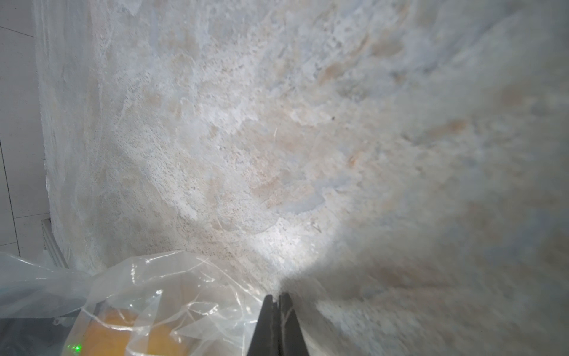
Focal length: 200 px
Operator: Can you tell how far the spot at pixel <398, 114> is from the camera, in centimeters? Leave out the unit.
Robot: 6.3
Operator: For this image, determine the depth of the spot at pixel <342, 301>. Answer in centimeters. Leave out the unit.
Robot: 8.1
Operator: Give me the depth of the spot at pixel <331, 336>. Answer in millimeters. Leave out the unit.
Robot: 85
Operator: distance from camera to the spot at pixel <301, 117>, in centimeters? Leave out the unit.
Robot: 8.1
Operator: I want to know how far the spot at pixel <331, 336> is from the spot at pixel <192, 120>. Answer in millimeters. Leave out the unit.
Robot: 127
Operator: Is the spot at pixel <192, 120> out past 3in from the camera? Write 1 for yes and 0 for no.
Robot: 1
